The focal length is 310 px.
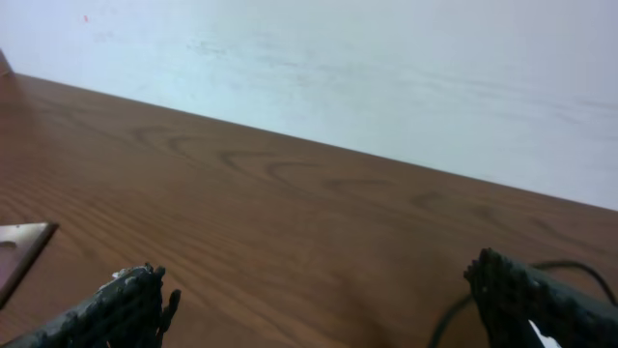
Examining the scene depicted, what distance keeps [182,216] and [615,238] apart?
602mm

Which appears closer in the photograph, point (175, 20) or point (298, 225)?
point (298, 225)

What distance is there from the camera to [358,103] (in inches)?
20.50

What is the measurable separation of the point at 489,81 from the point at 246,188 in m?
0.382

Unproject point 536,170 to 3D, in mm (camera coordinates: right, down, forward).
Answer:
(356, -3, 479)

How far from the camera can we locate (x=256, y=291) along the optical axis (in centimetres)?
34.9

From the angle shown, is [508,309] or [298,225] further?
[298,225]

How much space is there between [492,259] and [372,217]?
0.367m

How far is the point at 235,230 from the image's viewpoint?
41.9 centimetres

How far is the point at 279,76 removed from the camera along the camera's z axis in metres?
0.543

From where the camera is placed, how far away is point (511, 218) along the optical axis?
0.454 m

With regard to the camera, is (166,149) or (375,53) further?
(166,149)

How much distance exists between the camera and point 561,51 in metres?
0.386

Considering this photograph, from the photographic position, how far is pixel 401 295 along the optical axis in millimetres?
352

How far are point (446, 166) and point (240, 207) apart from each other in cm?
34.6

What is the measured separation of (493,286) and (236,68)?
21.92 inches

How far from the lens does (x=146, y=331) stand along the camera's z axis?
8.5 centimetres

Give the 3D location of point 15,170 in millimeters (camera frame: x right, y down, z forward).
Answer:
(-469, -3, 502)

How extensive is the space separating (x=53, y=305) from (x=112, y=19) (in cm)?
52.4

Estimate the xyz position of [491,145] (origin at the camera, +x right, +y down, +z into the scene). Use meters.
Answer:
(0.288, -0.042, 0.482)

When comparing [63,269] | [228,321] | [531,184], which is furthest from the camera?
[531,184]

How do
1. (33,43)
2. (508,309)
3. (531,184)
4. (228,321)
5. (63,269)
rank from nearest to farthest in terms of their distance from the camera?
(508,309), (228,321), (63,269), (531,184), (33,43)

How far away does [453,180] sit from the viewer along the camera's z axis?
1.709 feet
